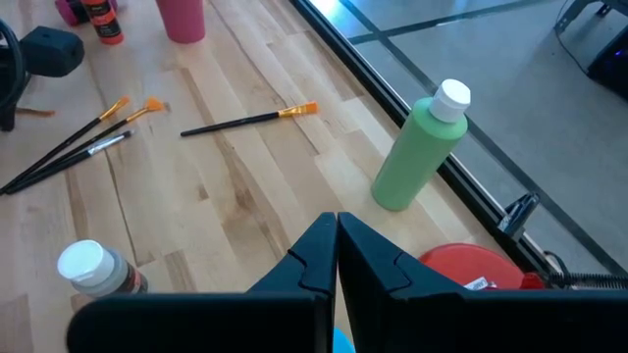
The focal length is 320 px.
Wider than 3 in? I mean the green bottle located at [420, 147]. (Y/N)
N
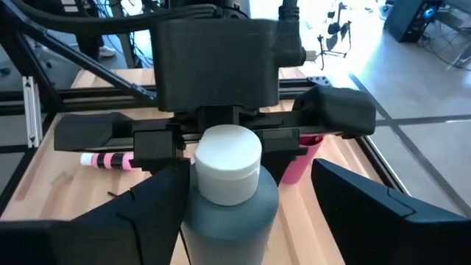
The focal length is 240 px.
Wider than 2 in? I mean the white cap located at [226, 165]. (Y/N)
N
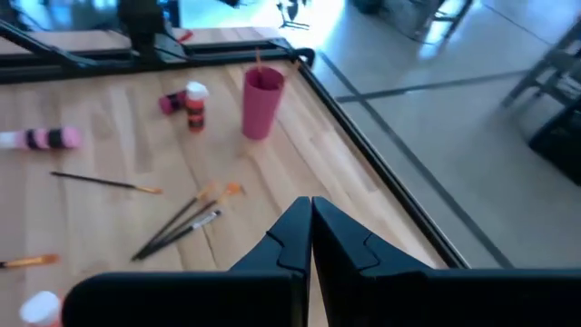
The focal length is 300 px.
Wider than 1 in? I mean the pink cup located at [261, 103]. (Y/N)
Y
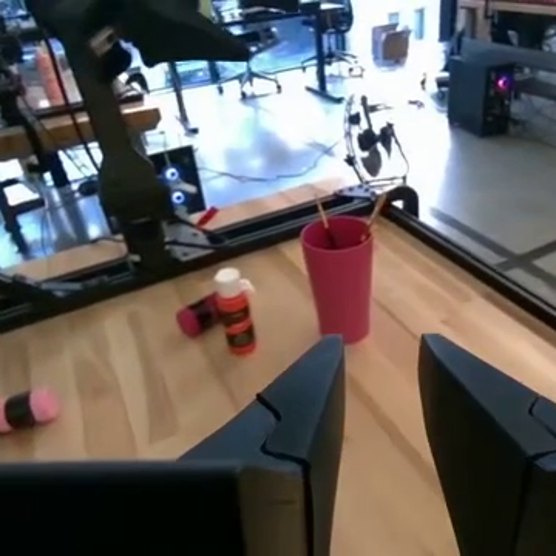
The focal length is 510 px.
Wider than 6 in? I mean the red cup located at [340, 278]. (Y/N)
N
